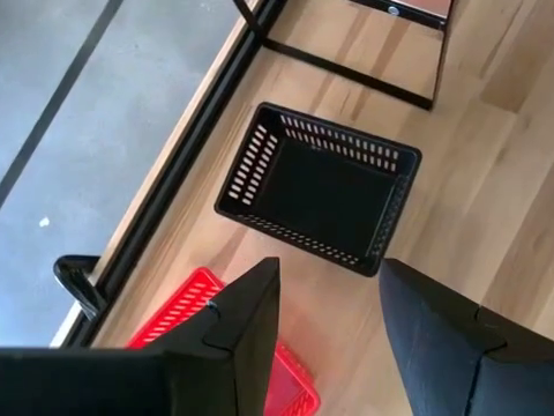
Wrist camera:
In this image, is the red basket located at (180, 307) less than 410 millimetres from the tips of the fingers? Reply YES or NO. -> YES
